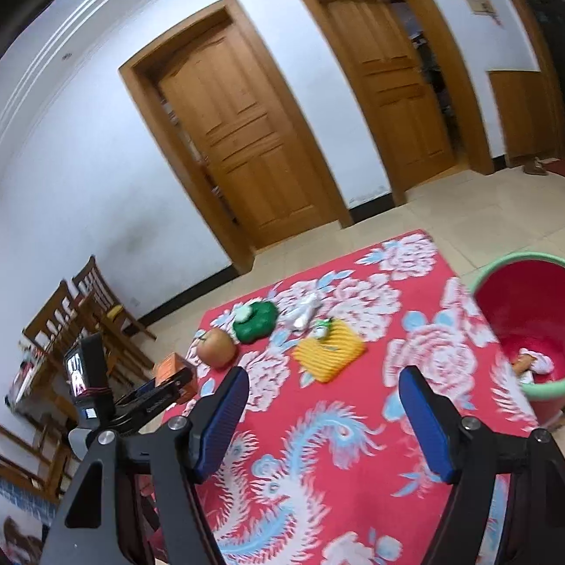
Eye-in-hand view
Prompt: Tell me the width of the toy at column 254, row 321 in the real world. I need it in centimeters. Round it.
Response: 9cm

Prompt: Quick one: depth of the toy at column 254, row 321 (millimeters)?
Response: 471mm

